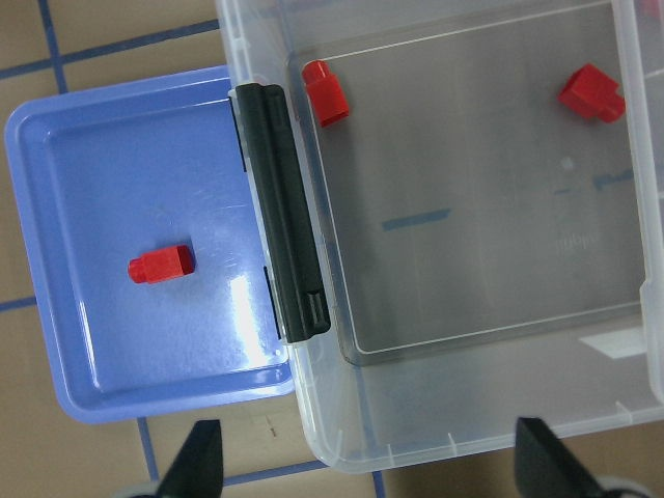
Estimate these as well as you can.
**Question:** Shift needed to aim at the red block located at (167, 264), excluding any forward motion?
**Answer:** For the TCP to aim directly at the red block located at (167, 264), the required in-plane correction is 17.8 cm to the left and 1.1 cm up.

**Question:** What's the remaining forward stroke to the red block located at (167, 264)?
**Answer:** Along where the gripper points, the separation between its tips and the red block located at (167, 264) is 31.7 cm.

